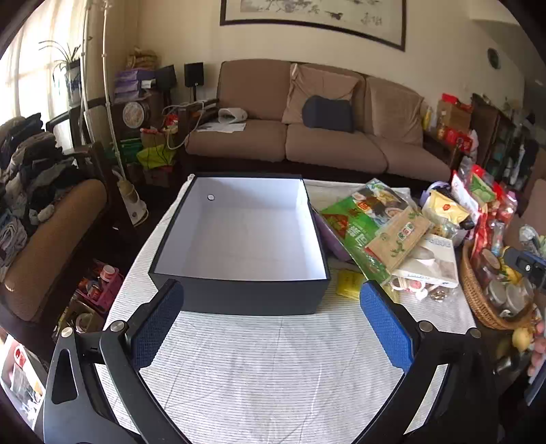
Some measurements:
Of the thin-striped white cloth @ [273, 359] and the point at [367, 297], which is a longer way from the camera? Between the point at [367, 297] and the thin-striped white cloth @ [273, 359], the one that lies farther from the camera is the thin-striped white cloth @ [273, 359].
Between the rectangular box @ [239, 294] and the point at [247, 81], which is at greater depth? Seen from the camera, of the rectangular box @ [239, 294] and the point at [247, 81] the further one is the point at [247, 81].
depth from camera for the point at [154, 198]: The point at [154, 198] is at a depth of 1.325 metres.
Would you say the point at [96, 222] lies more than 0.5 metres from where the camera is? yep
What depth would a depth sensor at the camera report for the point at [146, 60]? The distance between the camera and the point at [146, 60] comes out to 1.211 metres.
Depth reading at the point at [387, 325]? In camera coordinates, the point at [387, 325] has a depth of 0.073 metres.
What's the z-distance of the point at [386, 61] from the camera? The z-distance from the camera to the point at [386, 61] is 1.306 metres.
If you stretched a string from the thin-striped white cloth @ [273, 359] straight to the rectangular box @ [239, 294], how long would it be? From the thin-striped white cloth @ [273, 359] to the rectangular box @ [239, 294] it is 0.128 metres.
